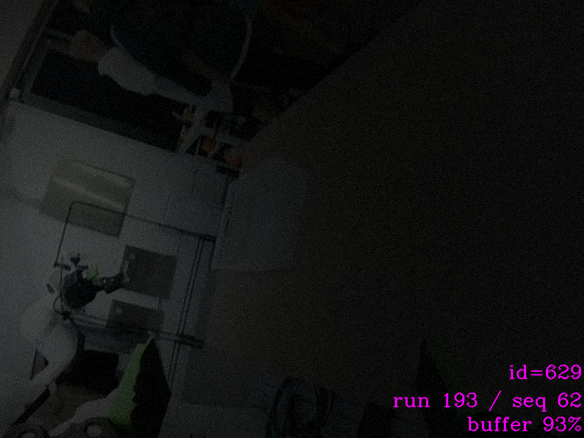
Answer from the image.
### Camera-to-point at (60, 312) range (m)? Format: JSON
{"answer_m": 1.096}

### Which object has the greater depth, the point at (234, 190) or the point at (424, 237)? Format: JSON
{"answer": "point at (234, 190)"}

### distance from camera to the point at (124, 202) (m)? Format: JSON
{"answer_m": 4.204}

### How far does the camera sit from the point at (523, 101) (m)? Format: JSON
{"answer_m": 0.447}

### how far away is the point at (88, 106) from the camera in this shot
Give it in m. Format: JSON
{"answer_m": 4.199}

